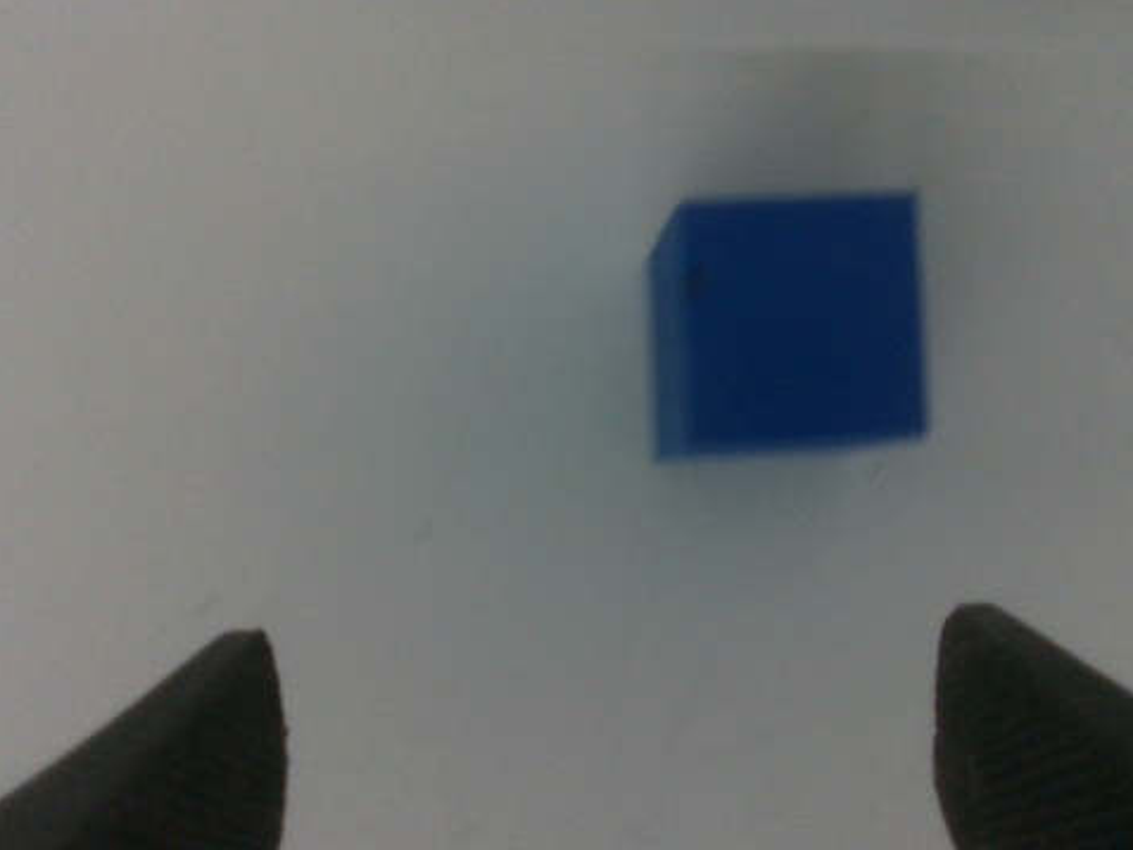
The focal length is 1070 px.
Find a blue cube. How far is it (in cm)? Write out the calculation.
Pixel: (789, 326)
Edge pixels: (781, 199), (792, 450)
Apparent size = sqrt((792 - 781)^2 + (450 - 199)^2) = 251 px
True size ≈ 5.2 cm
Distance = focal length * true size / apparent size = 1070 * 5.2 / 251 = 22.2 cm
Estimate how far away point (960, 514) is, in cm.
27.4
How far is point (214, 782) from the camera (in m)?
0.097
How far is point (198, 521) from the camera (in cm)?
26.2
